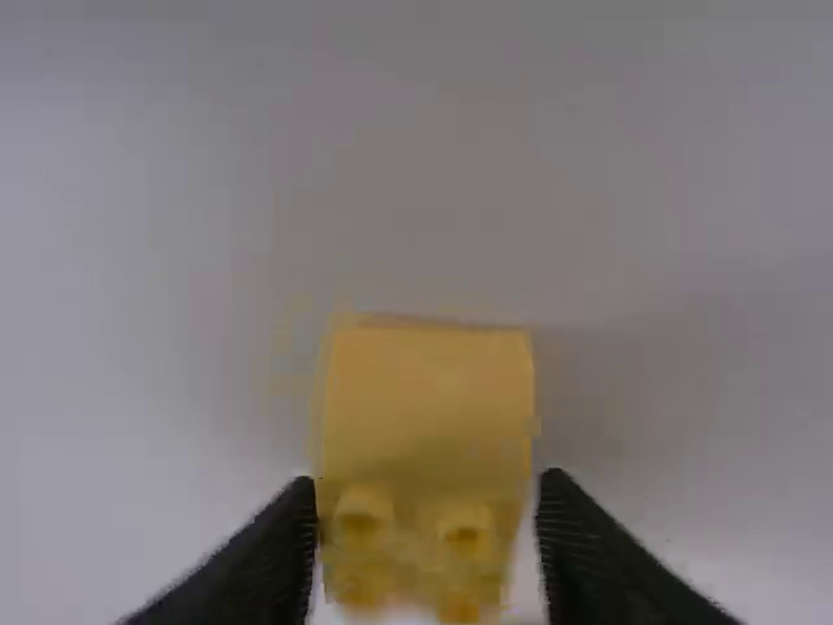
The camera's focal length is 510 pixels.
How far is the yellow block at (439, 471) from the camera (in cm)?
7.9
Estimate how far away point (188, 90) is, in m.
0.071
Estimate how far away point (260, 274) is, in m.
0.085
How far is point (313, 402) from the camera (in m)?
0.098
